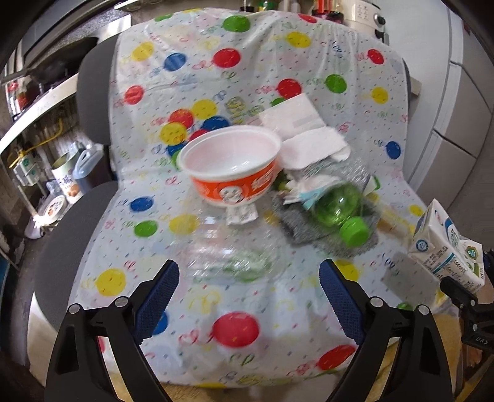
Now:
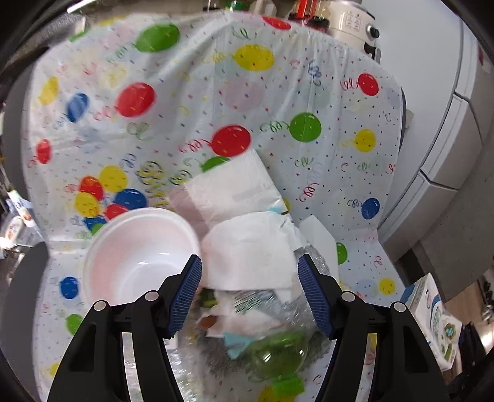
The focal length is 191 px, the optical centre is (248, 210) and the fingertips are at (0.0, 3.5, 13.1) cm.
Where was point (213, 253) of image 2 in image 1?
[285, 150]
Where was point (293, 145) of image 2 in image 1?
[329, 94]
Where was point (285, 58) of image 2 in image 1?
[317, 40]
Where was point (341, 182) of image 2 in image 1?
[367, 124]
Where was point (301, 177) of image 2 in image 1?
[337, 117]
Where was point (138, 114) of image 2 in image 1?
[230, 66]
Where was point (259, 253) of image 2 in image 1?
[318, 140]
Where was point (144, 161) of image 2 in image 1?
[231, 96]
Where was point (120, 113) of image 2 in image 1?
[216, 65]
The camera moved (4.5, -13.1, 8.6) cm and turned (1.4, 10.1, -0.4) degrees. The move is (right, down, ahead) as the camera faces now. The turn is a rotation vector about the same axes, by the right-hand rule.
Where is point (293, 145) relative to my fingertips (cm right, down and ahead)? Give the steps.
Match in image 1: (329, 94)
Lens distortion: too large to triangulate
Estimated depth ≈ 24.4 cm
Right of the camera ≈ 6.2 cm
Down from the camera ≈ -8.8 cm
Offset = (right, down, depth) - fingertips = (6.2, -8.8, 24.4) - (0.0, 3.5, 13.1) = (6.2, -12.3, 11.3) cm
Between the fingers? no
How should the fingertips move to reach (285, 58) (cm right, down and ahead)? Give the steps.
Match in image 1: (317, 40)
Lens distortion: too large to triangulate
Estimated depth ≈ 18.5 cm
Right of the camera ≈ 4.8 cm
Down from the camera ≈ -19.7 cm
Offset = (right, down, depth) - fingertips = (4.8, -19.7, 18.5) - (0.0, 3.5, 13.1) = (4.8, -23.2, 5.4) cm
Between the fingers? no
